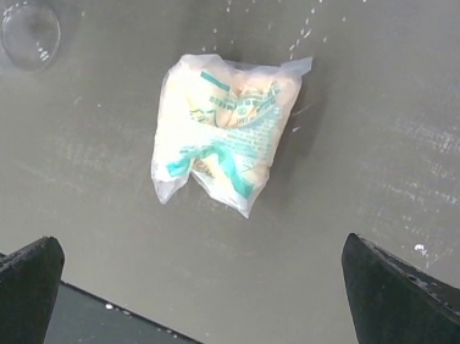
> Tell me which way, left or right, the TCP should go for the white-and-teal plastic packet.
Right
> After a 310 mm push forward along its pointing axis, is the end effector still shy of the white-and-teal plastic packet? Reply YES or NO.
NO
